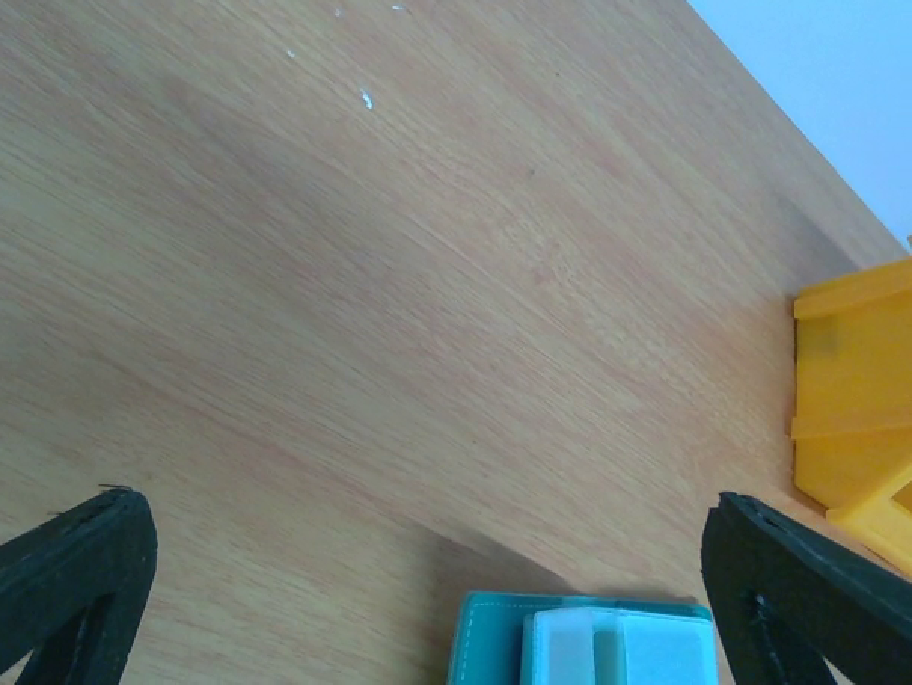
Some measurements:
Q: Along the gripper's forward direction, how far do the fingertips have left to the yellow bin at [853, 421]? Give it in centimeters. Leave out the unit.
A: 19.8
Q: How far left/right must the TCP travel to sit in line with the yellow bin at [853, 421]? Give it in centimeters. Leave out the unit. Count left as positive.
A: -23.3
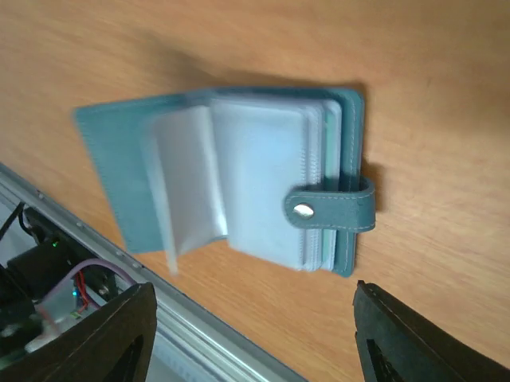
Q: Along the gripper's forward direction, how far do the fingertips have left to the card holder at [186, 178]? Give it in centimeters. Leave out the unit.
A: 8.4
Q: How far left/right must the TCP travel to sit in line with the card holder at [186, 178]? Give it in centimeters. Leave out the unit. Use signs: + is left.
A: +3.7
